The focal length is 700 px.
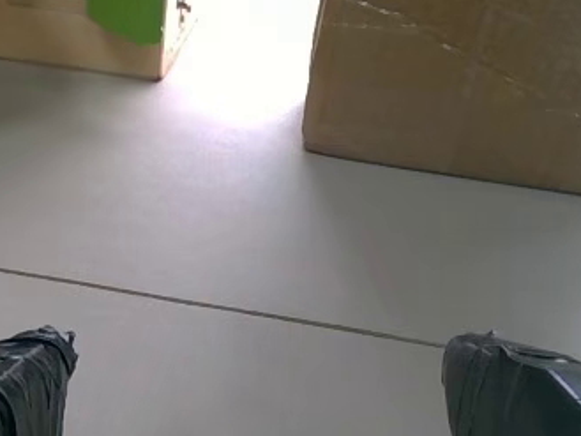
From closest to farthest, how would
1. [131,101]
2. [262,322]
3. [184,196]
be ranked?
[262,322]
[184,196]
[131,101]

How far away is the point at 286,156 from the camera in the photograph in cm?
32.1

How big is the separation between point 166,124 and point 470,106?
0.436 feet

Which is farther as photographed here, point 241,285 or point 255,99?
point 255,99

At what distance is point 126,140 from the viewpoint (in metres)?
0.308

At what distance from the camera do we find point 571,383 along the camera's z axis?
77 millimetres

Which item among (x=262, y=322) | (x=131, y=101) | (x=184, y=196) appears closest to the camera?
(x=262, y=322)

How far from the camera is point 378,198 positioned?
301 millimetres

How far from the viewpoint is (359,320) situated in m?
0.220

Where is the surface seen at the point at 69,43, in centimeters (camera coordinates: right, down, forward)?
(-11.3, -9.0, 35.5)

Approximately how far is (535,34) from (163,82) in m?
0.178

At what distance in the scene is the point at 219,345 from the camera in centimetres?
19.7

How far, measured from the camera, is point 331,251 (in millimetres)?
255

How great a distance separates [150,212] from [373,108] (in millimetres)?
107

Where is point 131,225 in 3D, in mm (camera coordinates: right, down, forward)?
(-57, 2, 246)

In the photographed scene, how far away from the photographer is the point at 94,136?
30.5 cm

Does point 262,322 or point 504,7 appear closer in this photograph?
point 262,322

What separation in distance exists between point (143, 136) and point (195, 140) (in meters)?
0.023

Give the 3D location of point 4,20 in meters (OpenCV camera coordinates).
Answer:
(-0.145, -0.101, 0.347)

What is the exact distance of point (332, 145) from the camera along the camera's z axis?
31.7 centimetres

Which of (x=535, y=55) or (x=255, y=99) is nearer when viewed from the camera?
(x=535, y=55)

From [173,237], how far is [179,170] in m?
0.054

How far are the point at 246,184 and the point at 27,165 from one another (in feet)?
0.293
